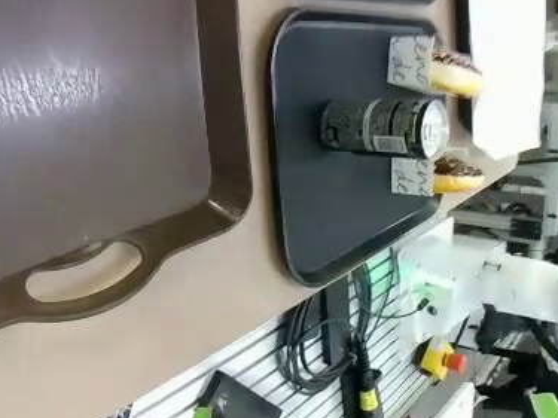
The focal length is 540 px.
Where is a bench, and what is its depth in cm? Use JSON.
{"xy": [234, 281], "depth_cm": 44.3}
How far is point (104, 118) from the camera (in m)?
0.312
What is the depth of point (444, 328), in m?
1.107
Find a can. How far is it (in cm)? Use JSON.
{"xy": [381, 125], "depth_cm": 46.0}
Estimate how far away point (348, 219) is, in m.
0.567
